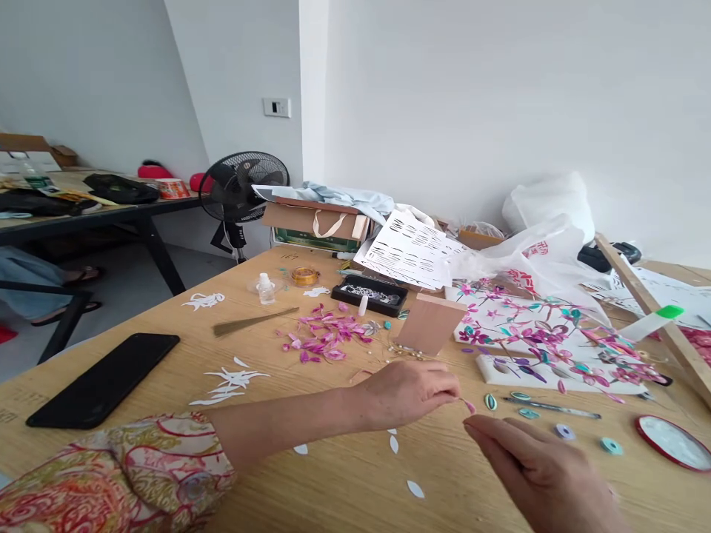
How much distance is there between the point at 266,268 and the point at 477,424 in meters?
0.59

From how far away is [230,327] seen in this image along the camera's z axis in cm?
44.2

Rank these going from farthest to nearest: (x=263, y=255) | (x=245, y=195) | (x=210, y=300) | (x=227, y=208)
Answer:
1. (x=227, y=208)
2. (x=245, y=195)
3. (x=263, y=255)
4. (x=210, y=300)

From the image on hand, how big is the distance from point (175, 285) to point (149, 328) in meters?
1.04

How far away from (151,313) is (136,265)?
63.12 inches

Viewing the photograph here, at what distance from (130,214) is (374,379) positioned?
52.89 inches

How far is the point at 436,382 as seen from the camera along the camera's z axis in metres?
0.22

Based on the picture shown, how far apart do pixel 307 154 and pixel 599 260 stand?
127.6cm

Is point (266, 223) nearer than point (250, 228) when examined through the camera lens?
Yes

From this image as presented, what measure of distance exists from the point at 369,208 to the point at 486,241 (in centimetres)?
42.2

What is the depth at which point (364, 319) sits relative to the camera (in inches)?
19.13

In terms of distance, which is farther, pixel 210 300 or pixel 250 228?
pixel 250 228

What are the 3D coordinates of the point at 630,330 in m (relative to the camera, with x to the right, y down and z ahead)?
(0.583, 0.180, 0.486)

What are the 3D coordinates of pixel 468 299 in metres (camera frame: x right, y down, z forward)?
(0.271, 0.103, 0.552)

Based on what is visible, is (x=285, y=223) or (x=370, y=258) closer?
(x=370, y=258)

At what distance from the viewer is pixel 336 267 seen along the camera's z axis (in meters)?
0.66

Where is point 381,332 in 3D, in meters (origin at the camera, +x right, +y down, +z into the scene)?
(0.050, 0.171, 0.451)

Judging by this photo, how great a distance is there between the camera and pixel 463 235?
79.5 centimetres

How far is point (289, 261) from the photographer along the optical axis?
69.0cm

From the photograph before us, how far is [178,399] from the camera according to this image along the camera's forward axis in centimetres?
31.9

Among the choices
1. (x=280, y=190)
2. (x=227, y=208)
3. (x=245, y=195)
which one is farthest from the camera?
(x=227, y=208)

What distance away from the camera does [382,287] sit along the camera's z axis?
579 millimetres

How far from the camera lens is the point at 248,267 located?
2.095 ft
